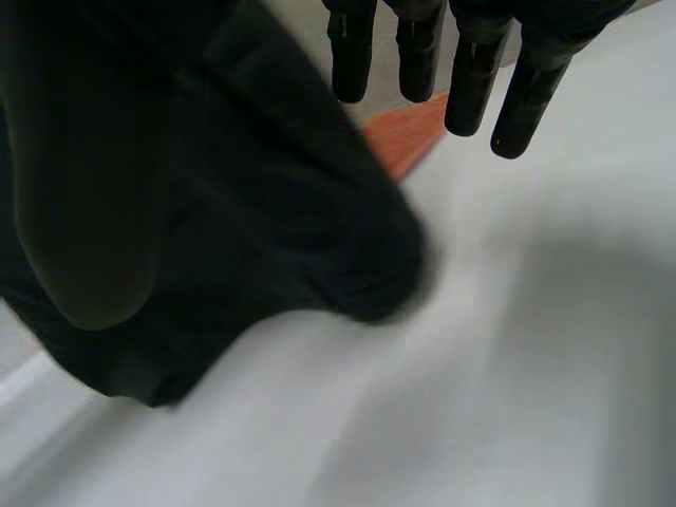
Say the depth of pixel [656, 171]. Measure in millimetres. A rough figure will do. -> 203
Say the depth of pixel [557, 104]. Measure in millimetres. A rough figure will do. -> 347
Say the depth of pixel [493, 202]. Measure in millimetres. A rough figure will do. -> 250
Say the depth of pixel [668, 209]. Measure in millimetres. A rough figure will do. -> 178
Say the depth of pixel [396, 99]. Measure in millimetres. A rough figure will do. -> 722
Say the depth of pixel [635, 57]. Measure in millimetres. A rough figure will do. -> 351
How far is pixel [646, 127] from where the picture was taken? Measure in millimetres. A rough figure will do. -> 243
